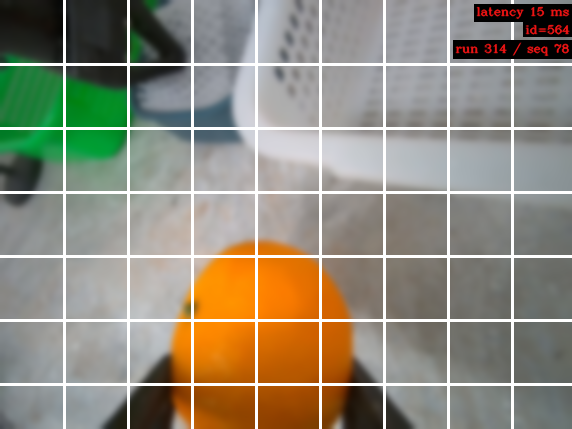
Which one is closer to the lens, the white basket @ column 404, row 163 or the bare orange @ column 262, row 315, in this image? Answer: Closer: the bare orange
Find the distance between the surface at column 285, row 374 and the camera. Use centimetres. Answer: About 6.8 centimetres.
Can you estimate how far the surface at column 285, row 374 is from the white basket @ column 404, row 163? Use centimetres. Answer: Approximately 7.9 centimetres.
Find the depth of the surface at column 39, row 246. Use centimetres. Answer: 35.8 centimetres from the camera.
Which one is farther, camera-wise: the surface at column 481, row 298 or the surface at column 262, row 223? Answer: The surface at column 262, row 223 is farther.
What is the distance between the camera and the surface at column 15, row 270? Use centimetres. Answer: Roughly 36.8 centimetres from the viewpoint.
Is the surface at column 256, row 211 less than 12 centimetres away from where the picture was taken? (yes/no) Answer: no
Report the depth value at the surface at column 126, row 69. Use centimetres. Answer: It's 18.6 centimetres away.
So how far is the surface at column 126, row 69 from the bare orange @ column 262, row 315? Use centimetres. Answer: Around 21.9 centimetres, point to point.
